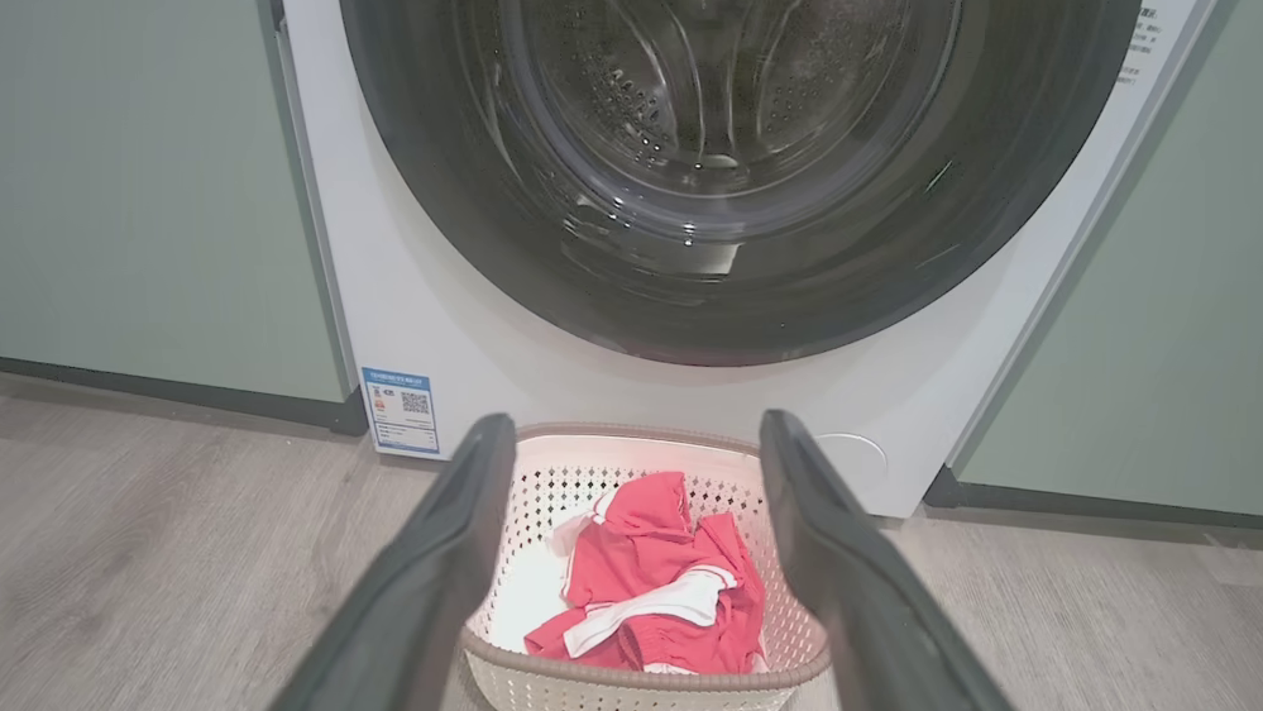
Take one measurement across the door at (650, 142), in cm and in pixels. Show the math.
Actual span: about 49.3 cm
Endpoints: (383, 142), (1084, 142)
Span in pixels = 1084 - 383 = 701 px
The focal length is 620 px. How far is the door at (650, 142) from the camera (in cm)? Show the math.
Depth = focal length * actual span / span in pixels = 620 * 49.3 / 701 = 43.6 cm
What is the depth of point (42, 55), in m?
0.464
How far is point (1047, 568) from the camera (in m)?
0.742
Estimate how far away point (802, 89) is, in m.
0.469
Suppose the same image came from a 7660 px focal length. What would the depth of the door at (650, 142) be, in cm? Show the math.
Depth = focal length * actual span / span in pixels = 7660 * 49.3 / 701 = 538.7 cm
